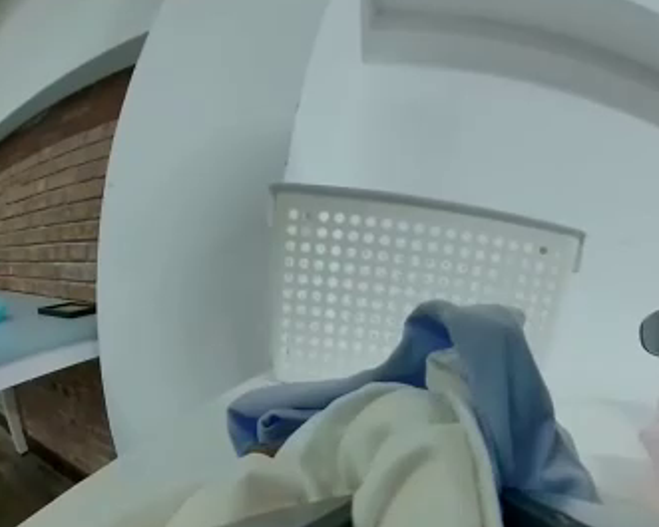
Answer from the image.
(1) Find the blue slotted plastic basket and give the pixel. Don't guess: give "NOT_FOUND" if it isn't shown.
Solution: NOT_FOUND
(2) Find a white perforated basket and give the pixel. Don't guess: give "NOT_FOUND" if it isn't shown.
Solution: <389, 273>
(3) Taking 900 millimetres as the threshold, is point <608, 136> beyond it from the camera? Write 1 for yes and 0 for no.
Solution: 0
